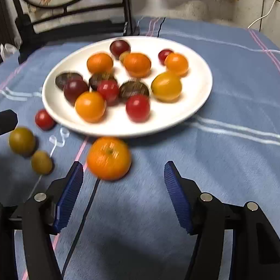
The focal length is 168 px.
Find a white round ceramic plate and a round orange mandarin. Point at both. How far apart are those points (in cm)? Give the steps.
White round ceramic plate: pixel (199, 97), depth ≈ 19.0 cm
Round orange mandarin: pixel (109, 157), depth ≈ 14.8 cm
Gap across the image ≈ 12.3 cm
Depth gap = 19.0 - 14.8 = 4.2 cm
Total distance = √(gap across the image² + depth gap²) = √(12.3² + 4.2²) = 13.0 cm
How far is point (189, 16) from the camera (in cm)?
83.0
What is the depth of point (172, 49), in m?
0.288
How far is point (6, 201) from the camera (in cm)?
14.9
